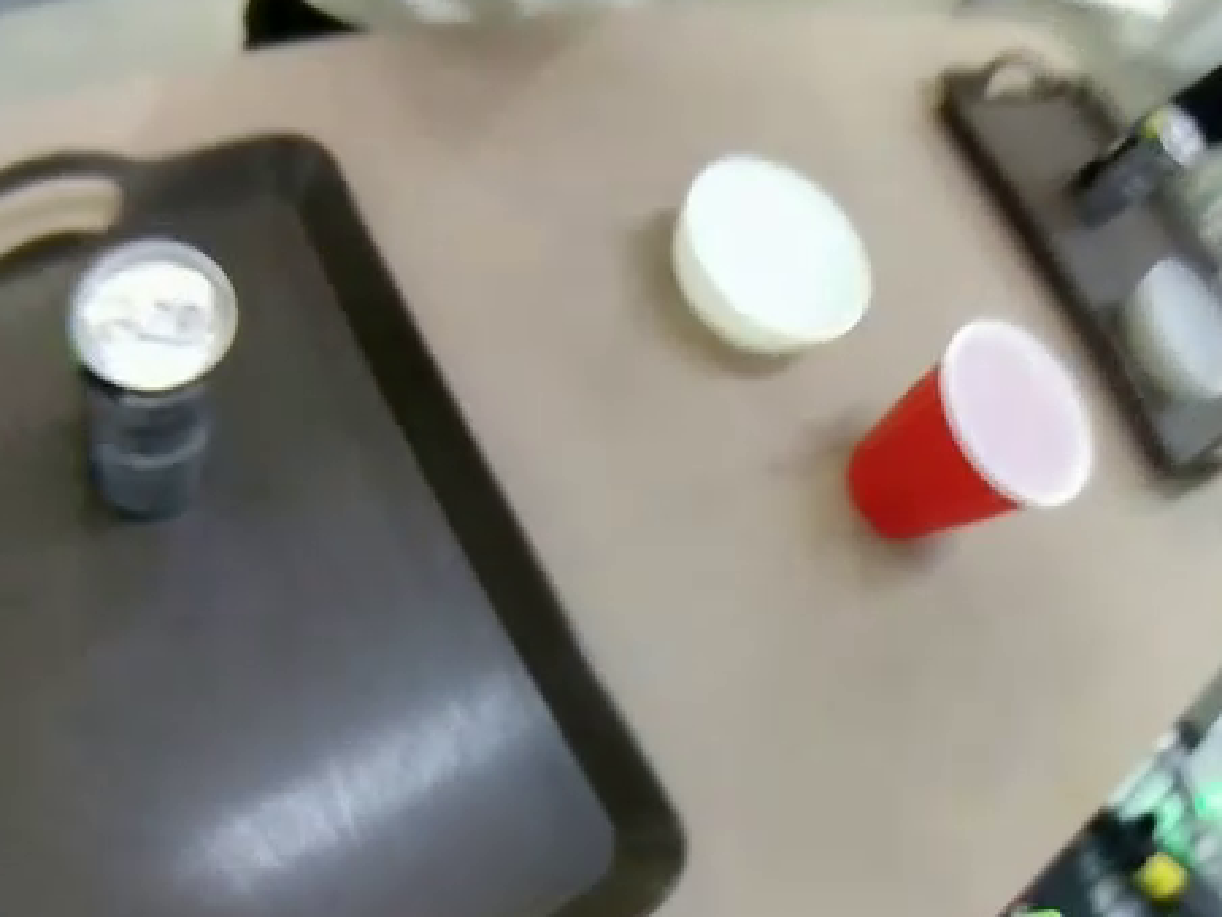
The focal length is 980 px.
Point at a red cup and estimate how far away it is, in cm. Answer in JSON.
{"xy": [990, 436], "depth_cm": 44.0}
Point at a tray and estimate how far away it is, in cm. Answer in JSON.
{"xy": [209, 772], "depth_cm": 34.4}
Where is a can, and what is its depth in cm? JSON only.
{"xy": [155, 301], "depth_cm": 26.1}
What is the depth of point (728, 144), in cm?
57.3
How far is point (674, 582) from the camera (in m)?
0.477
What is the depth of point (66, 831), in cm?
30.5
